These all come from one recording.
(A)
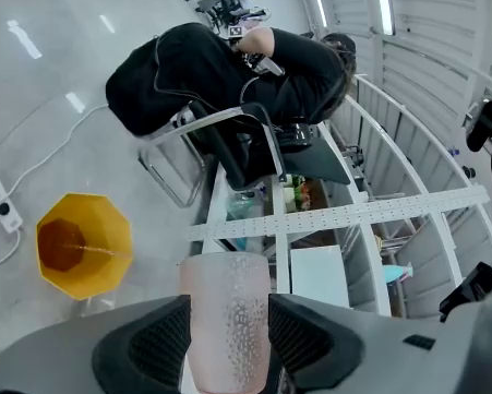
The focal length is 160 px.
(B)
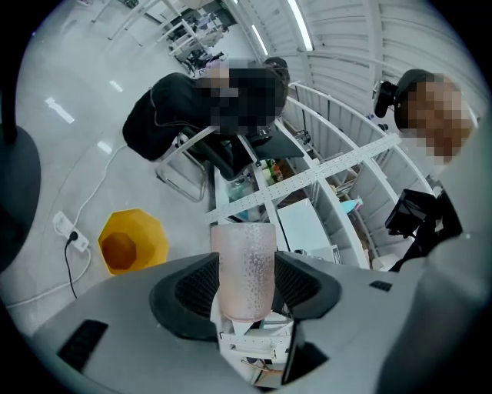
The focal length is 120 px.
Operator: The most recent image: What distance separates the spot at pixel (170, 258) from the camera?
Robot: 55.8 centimeters
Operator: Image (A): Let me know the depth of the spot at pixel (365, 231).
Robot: 68.9 centimeters
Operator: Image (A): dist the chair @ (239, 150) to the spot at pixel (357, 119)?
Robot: 127.2 centimeters
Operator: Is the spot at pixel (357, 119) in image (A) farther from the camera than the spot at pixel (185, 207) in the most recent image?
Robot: Yep
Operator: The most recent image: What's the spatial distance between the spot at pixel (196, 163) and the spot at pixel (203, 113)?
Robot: 74.8 centimeters
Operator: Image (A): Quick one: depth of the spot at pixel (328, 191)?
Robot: 144.7 centimeters
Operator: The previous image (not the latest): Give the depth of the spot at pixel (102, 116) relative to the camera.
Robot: 53.1 centimeters
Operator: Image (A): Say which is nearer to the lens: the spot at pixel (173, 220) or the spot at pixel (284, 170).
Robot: The spot at pixel (284, 170)
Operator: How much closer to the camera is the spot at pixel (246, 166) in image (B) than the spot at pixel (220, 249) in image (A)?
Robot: 18.3 centimeters
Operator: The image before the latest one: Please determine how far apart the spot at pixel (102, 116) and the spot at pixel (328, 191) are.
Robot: 167.3 centimeters
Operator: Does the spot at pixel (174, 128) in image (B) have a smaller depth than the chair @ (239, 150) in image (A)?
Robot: Yep
